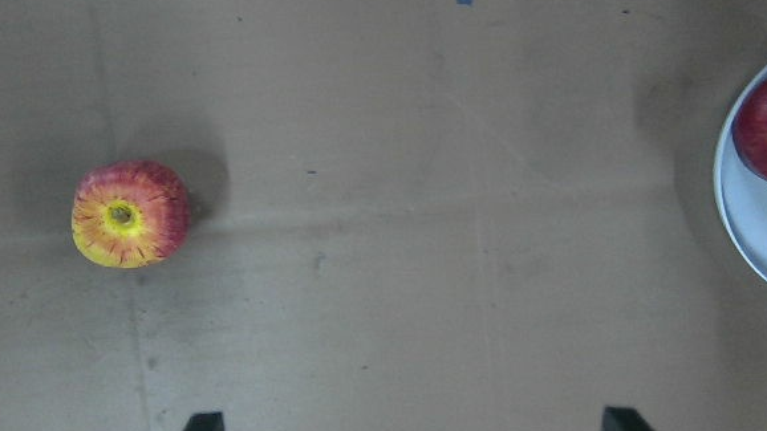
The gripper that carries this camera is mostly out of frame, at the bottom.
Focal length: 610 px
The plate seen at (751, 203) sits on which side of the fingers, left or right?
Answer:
Right, I think.
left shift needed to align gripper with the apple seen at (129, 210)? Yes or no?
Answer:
Yes.
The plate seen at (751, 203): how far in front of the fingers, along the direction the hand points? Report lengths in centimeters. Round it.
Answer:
Close to 26 centimeters.
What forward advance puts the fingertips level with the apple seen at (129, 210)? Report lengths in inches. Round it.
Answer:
Approximately 8 inches.
